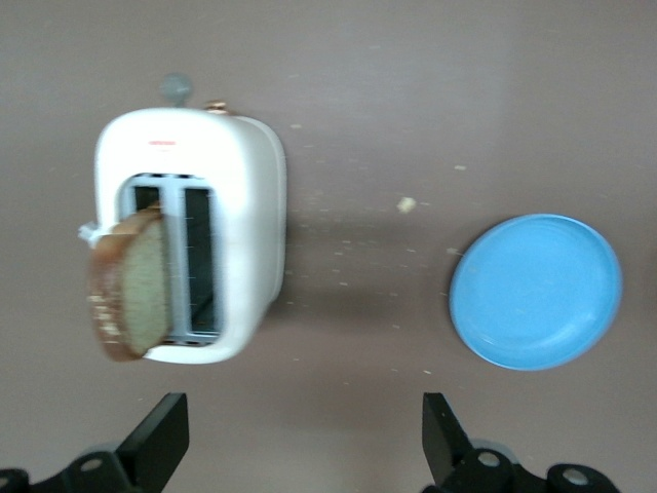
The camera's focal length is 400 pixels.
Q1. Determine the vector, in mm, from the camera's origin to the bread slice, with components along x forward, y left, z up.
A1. (279, 143, -15)

